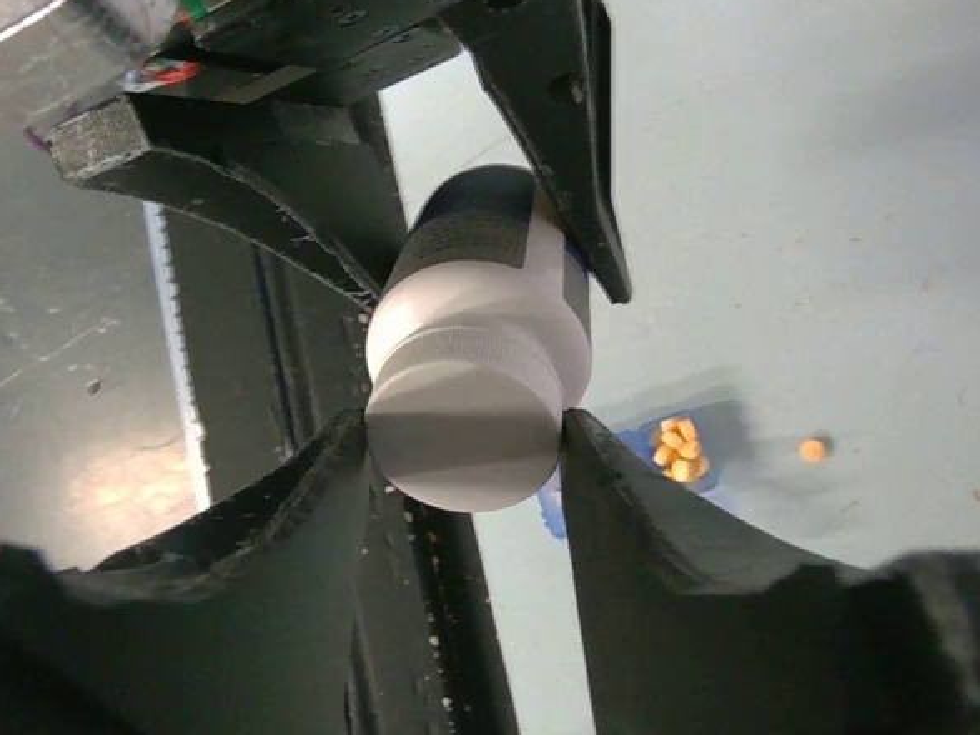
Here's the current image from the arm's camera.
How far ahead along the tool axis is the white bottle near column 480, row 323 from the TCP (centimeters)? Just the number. 1.2
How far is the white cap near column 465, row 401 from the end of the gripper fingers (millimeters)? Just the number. 16
